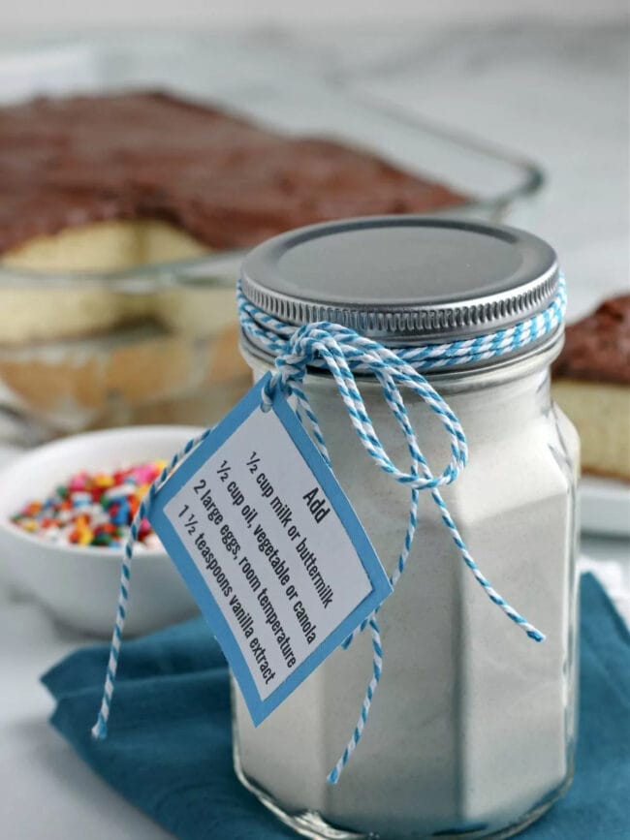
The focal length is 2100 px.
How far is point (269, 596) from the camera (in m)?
0.535
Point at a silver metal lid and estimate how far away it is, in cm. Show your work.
Location: (404, 277)
Edge pixels: (241, 274), (555, 277)
Apparent size = √((555 - 241)² + (277 - 274)²) = 314 px
Physical size ≈ 8.1 cm
Depth = focal length · physical size / apparent size = 2100 · 8.1 / 314 = 54.2 cm
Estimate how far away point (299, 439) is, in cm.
52.4
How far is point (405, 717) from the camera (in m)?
0.557
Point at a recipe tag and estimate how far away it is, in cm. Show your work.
Location: (268, 548)
Edge pixels: (236, 406), (300, 682)
Apparent size = √((300 - 236)² + (682 - 406)²) = 283 px
Physical size ≈ 7.2 cm
Depth = focal length · physical size / apparent size = 2100 · 7.2 / 283 = 53.4 cm
